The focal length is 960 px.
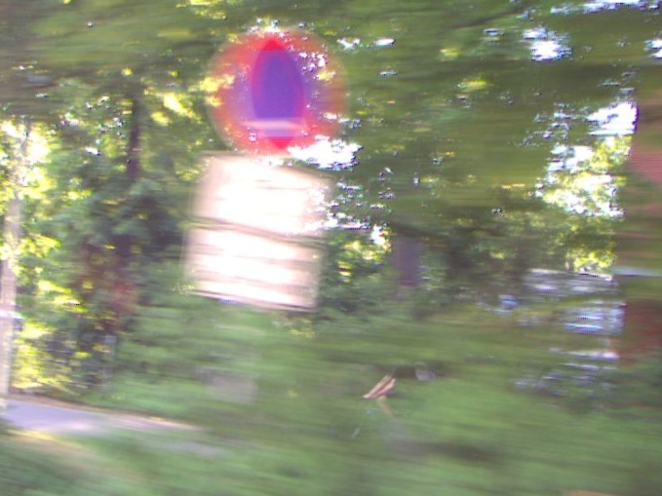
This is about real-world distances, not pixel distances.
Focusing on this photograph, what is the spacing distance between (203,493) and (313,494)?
559 centimetres

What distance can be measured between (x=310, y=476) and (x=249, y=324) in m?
0.78

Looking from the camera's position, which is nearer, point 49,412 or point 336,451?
point 336,451

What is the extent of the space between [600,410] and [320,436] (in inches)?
492

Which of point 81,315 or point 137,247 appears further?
point 137,247

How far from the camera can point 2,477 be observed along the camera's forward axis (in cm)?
730

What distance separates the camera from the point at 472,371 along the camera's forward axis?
5.56 metres

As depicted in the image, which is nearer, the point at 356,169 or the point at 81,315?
the point at 356,169

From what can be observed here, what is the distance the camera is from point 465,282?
59.2 feet

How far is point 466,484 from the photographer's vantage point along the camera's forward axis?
4706 mm

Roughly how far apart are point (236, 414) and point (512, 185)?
16.1 m

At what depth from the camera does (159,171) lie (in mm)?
20720

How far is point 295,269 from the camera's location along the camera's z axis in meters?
4.89

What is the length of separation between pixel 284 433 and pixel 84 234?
16124mm

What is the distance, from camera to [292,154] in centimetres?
487

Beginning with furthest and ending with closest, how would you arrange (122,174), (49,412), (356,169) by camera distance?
(122,174), (49,412), (356,169)

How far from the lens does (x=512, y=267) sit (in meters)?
17.9

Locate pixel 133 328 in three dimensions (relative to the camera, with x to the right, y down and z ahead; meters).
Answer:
(-4.32, 1.68, 20.62)

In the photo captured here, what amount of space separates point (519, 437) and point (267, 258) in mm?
1486

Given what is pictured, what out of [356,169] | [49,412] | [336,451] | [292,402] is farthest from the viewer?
[49,412]

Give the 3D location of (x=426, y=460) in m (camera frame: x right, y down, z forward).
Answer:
(0.48, 1.03, 4.86)

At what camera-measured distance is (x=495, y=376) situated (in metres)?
5.37

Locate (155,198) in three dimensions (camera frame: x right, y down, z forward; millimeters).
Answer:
(-3747, -1004, 20474)
